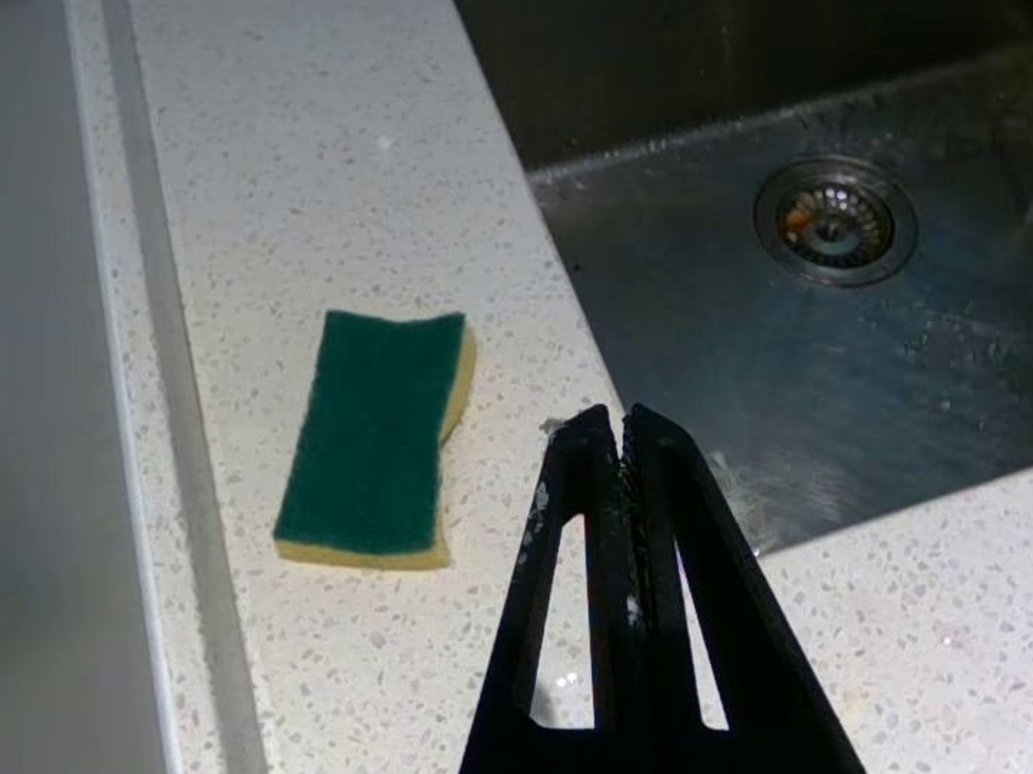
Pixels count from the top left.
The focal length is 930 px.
Input: Planning a pinch grasp on the sponge located at (375,443): how wide is it in inches? Digits only.
Output: 2.3
Input: How far does the sponge located at (375,443) lie from the point of view of this shot in inches? Digits only.
Output: 14.4
